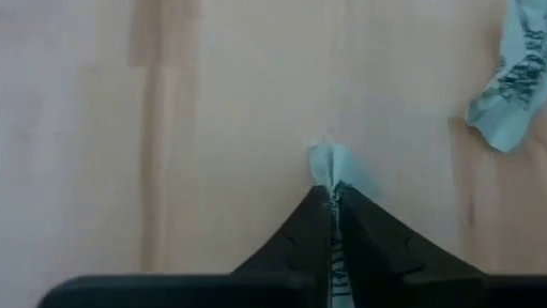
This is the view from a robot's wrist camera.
The camera's distance to the point at (200,150) is greater than its distance to the point at (542,286) by 8 centimeters.
The camera's distance to the point at (24,86) is greater than its distance to the point at (363,245) by 5 centimeters.
The camera's distance to the point at (148,70) is greater than its distance to the point at (324,255) by 5 centimeters.
The image puts the point at (116,245) at a depth of 11 centimeters.
The segment joining the point at (116,245) and the point at (200,150) has a length of 4 centimeters.
